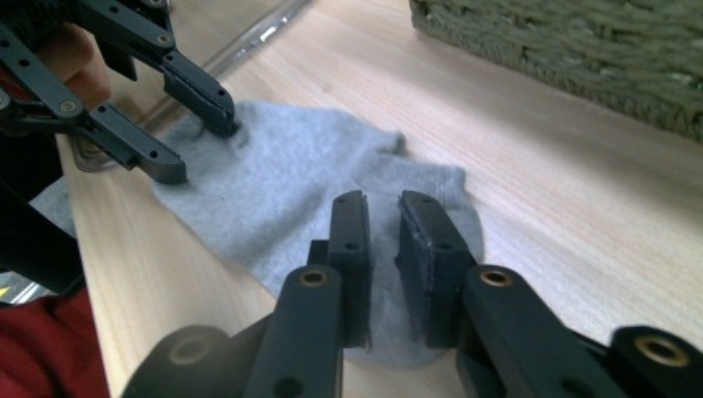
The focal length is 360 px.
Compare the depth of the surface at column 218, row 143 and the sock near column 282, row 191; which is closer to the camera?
the sock near column 282, row 191
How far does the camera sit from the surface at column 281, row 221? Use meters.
around 0.128 m
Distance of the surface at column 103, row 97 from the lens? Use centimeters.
around 20.8 cm
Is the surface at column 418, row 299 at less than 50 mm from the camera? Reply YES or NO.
NO
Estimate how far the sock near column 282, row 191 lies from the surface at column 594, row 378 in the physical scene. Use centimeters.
around 11.0 cm
